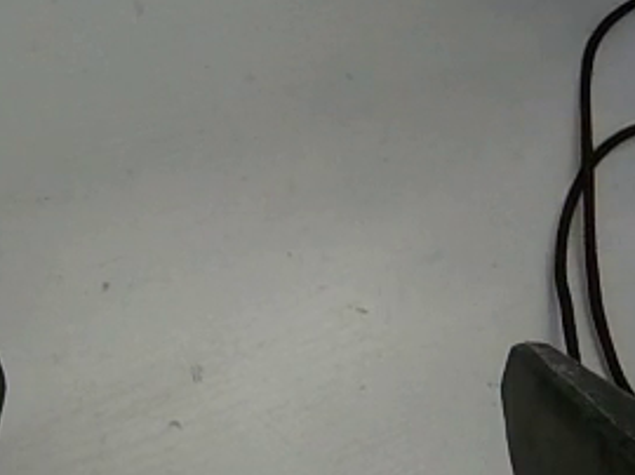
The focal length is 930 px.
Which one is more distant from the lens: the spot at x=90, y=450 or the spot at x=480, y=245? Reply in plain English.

The spot at x=480, y=245, by depth.

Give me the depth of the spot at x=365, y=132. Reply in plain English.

Approximately 14.7 in.

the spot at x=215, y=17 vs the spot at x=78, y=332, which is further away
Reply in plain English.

The spot at x=215, y=17 is more distant.

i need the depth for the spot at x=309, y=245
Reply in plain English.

13.8 in.

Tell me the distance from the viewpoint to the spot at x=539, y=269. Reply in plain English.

Close to 14.5 in.

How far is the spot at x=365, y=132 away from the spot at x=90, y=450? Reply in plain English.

They're about 6.4 in apart.

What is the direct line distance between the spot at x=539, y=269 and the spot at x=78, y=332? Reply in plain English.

roughly 7.0 in

